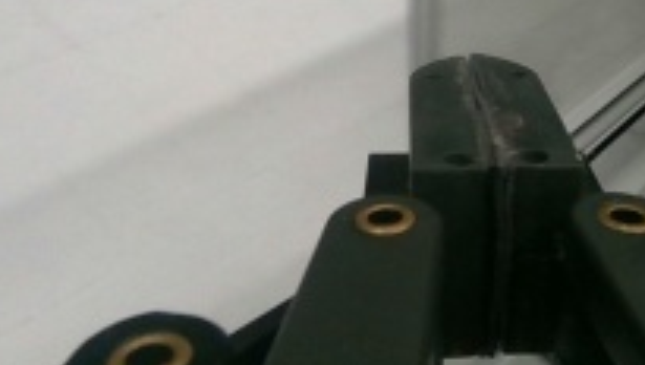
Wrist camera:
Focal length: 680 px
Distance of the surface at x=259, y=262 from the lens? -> 18.1 cm
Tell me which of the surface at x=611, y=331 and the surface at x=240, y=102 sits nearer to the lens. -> the surface at x=611, y=331
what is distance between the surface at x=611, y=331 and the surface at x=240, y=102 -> 16.8 cm
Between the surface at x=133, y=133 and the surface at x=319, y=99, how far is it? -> 5.7 cm
